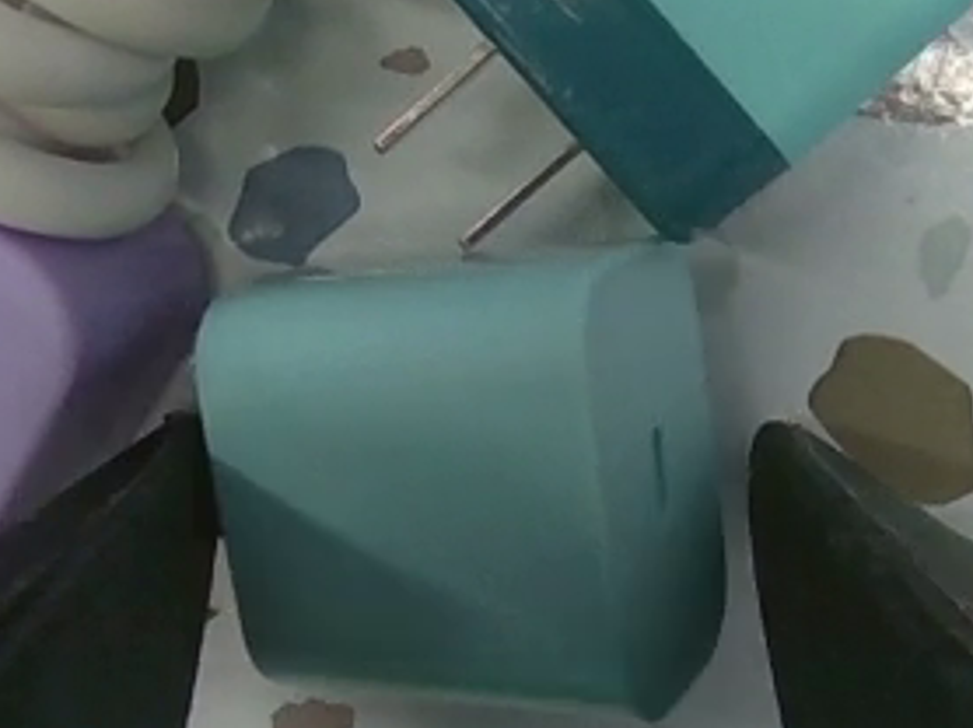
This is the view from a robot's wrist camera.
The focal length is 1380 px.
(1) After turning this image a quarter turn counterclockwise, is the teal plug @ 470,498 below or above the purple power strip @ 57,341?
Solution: Above.
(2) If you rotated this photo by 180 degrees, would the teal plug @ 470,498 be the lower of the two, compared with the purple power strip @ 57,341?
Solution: No.
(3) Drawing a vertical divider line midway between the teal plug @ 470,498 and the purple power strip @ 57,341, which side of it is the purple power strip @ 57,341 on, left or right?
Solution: Left.
